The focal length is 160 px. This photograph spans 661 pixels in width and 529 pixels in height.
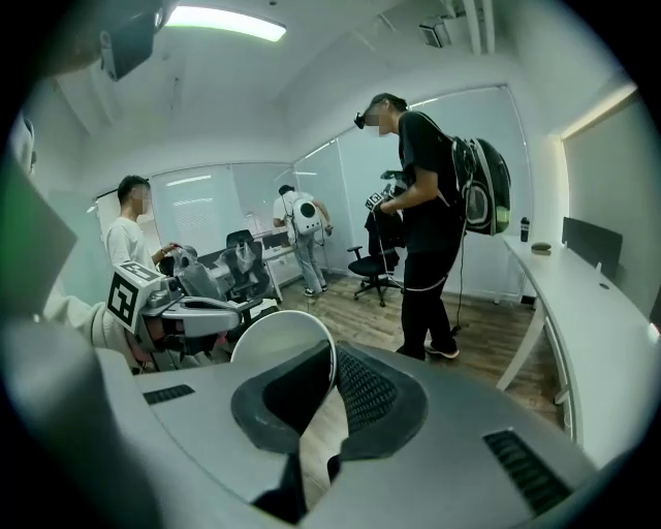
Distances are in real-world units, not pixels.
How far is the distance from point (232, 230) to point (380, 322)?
2425 millimetres

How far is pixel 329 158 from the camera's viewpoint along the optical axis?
2255 mm

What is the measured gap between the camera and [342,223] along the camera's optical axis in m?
2.555

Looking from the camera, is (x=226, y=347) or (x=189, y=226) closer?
(x=226, y=347)

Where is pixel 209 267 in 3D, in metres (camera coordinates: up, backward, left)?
(-0.020, -1.913, 1.793)

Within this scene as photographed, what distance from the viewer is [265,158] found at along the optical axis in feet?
7.759

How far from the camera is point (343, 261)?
2.831 meters

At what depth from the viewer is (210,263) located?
6.331 ft

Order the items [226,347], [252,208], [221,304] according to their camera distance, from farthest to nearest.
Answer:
[252,208], [226,347], [221,304]

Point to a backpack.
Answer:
[481, 188]

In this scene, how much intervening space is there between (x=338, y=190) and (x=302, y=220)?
0.999 m

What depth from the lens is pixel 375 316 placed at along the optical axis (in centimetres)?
159.8

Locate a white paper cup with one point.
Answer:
(272, 343)

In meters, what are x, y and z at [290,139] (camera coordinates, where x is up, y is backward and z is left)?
(2.543, -2.626, 0.876)

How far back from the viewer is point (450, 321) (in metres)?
1.247

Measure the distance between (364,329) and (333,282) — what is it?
1.266 metres

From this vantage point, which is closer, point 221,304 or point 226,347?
point 221,304

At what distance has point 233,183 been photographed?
2075 mm

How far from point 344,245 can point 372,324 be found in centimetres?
153.4
